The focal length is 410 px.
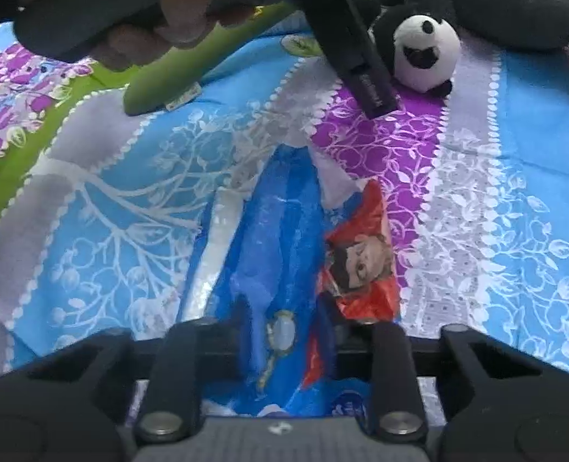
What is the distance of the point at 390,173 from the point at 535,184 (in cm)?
9.3

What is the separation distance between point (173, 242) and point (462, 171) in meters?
0.17

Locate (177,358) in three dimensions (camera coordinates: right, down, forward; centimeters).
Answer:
(-2.2, 2.6, 7.9)

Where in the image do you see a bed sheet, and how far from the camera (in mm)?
(522, 175), 220 mm

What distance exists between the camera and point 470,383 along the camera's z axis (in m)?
0.07

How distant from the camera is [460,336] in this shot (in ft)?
0.29

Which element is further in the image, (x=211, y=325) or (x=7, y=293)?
(x=7, y=293)

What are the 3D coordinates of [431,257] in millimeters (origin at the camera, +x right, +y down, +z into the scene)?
(72, 13, 191)

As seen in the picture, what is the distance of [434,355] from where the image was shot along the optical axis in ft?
0.30

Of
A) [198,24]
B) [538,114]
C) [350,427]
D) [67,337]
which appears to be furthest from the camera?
[538,114]

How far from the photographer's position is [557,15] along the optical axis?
0.754ft

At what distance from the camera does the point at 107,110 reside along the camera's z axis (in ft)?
0.93

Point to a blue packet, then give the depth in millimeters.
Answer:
[275,252], 150 millimeters

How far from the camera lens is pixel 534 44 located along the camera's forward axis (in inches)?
10.80

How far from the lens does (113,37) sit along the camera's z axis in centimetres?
13.9

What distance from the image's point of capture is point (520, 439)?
48mm

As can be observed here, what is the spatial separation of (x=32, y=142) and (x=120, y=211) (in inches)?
4.78

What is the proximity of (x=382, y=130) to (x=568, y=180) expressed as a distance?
0.427 feet

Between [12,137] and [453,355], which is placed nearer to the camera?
[453,355]
